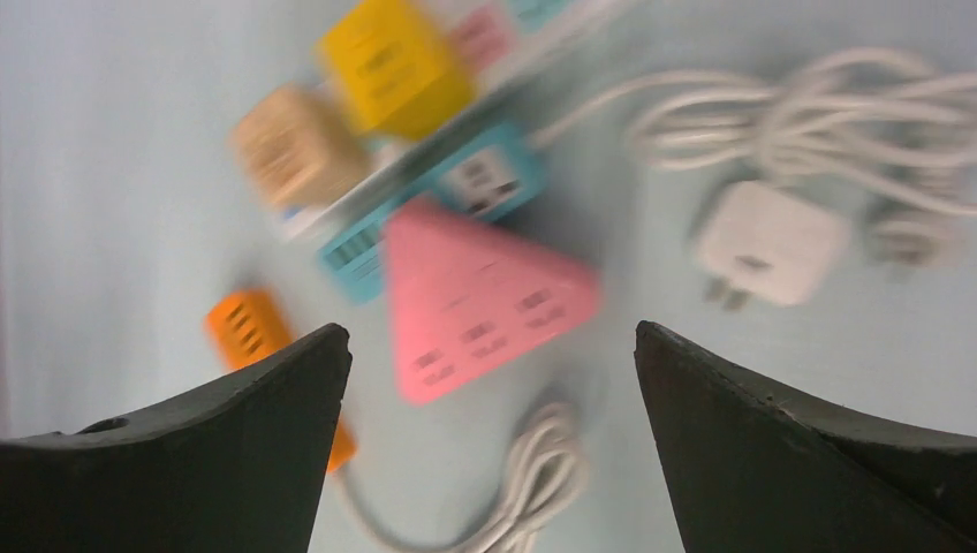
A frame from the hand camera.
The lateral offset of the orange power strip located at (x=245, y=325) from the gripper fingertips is 19.1 cm to the left.
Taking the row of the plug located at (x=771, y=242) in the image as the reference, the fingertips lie below it.
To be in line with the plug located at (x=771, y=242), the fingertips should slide 15.9 cm to the right.
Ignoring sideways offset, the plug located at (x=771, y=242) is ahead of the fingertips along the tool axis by 11.2 cm.
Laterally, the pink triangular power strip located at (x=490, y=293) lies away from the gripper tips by 0.1 cm to the left.
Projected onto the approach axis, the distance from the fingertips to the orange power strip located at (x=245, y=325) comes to 13.3 cm.
